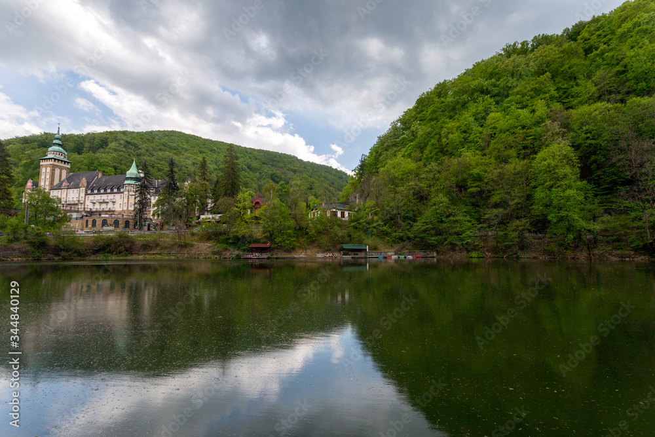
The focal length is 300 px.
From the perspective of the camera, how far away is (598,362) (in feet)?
26.4

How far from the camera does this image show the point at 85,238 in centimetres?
5138

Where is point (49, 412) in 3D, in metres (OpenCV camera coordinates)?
(-5.53, 3.86, 5.92)

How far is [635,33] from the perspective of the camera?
169 feet

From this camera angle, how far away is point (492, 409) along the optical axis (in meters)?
5.87

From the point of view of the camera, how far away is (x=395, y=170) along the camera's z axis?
222 ft

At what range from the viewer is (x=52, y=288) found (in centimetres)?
1948

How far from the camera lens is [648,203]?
38.2m

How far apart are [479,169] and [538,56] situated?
33.1m

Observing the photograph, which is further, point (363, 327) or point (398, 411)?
point (363, 327)

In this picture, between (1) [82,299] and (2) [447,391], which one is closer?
(2) [447,391]

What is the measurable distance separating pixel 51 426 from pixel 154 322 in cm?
687

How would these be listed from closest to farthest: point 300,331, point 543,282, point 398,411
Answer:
point 398,411 → point 300,331 → point 543,282

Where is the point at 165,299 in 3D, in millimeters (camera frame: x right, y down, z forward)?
(-8917, 4468, 16375)

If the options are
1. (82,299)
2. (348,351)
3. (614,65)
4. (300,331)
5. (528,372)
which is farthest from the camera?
(614,65)

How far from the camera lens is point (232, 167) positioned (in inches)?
2499

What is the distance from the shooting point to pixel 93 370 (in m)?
7.75

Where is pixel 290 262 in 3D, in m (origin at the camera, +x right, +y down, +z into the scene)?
(-5.55, 6.58, 44.66)

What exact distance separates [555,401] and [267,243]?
52840 mm

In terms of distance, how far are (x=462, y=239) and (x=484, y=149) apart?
22.2 meters

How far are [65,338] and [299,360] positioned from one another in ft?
27.0

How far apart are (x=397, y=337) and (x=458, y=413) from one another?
14.6ft

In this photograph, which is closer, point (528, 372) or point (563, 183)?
point (528, 372)
